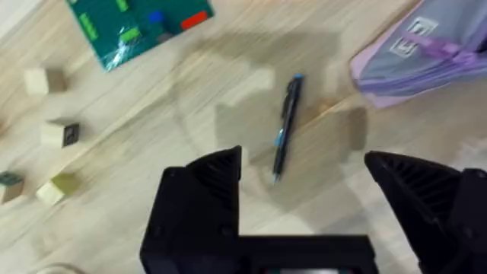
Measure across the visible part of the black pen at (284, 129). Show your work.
Actual span ≈ 13.5 cm
Edge pixels: (273, 177), (297, 74)
Span in the image = √((297 - 273)² + (177 - 74)²) = 106 px
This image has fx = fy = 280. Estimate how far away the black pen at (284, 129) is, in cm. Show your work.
Depth = focal length × actual span / span in the image = 280 × 13.5 / 106 = 35.7 cm
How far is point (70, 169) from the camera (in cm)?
40.1
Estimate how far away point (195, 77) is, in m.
0.356
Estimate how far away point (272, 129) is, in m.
0.360
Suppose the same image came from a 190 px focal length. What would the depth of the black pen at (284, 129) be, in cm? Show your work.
Depth = focal length × actual span / span in the image = 190 × 13.5 / 106 = 24.2 cm
